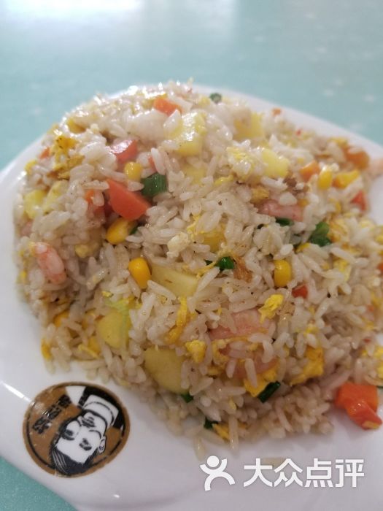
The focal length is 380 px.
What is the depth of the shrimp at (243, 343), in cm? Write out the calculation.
Edges: (244, 310), (244, 376)
Real size ≈ 2.5 cm
Apparent size = 376 - 310 = 66 px
Depth = focal length · real size / apparent size = 380 · 2.5 / 66 = 14.4 cm
